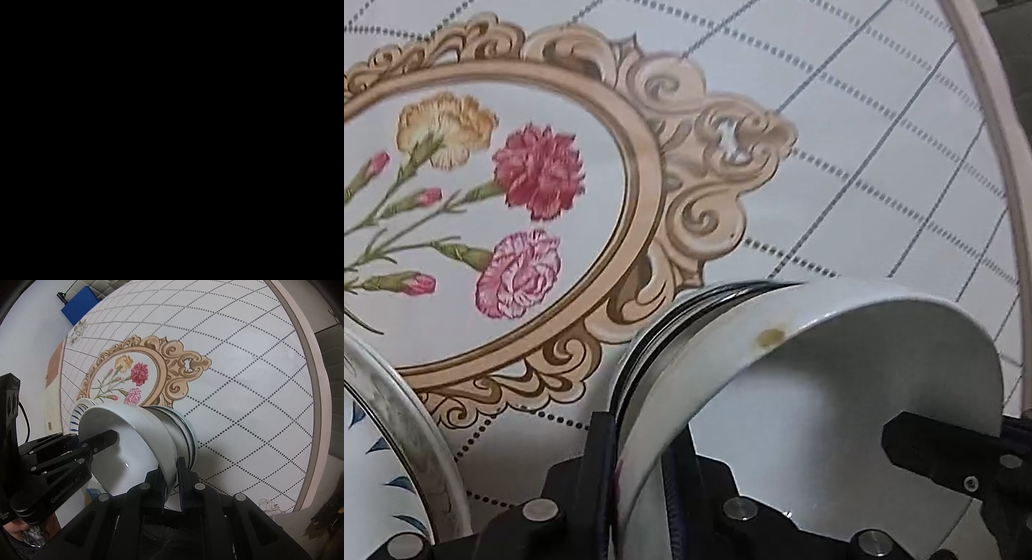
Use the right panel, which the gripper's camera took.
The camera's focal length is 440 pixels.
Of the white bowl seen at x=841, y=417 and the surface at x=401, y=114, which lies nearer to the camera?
the white bowl seen at x=841, y=417

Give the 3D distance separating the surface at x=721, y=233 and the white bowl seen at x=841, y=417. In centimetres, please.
11.2 cm

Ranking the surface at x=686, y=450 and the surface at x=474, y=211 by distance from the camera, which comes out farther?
the surface at x=474, y=211

